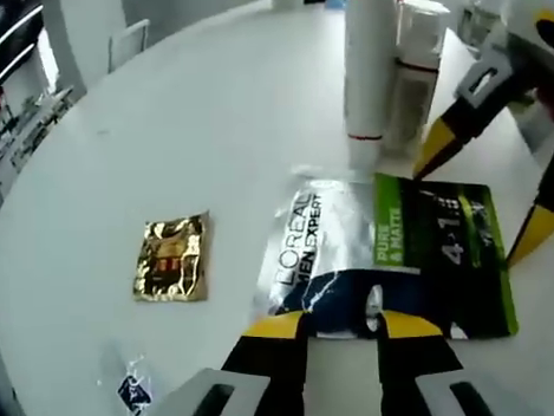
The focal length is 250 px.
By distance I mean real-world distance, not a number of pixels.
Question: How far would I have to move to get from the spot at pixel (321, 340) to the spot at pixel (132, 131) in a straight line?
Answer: I'd say 0.339 m.

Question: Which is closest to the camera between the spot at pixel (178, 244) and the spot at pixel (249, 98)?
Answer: The closer one is the spot at pixel (178, 244).

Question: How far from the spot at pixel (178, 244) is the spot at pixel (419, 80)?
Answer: Roughly 0.190 m in a straight line.

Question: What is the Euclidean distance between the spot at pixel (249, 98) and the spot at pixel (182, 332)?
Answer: Best guess: 0.248 m.

